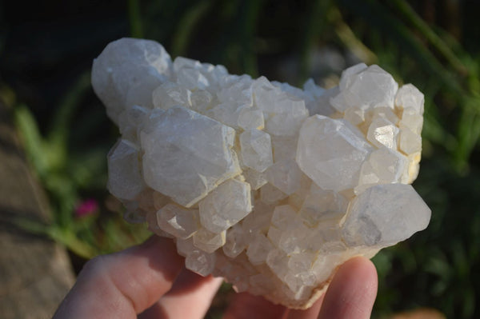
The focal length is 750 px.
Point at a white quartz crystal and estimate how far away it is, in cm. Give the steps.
Pixel: (262, 165)
Edges: (109, 115), (428, 211)
Size in pixels = √((428 - 109)² + (211 - 115)²) = 333 px
True size ≈ 11.2 cm
Depth = focal length · true size / size in pixels = 750 · 11.2 / 333 = 25.2 cm
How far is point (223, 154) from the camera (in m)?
0.239
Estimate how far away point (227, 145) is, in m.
0.241
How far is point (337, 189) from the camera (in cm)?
24.4
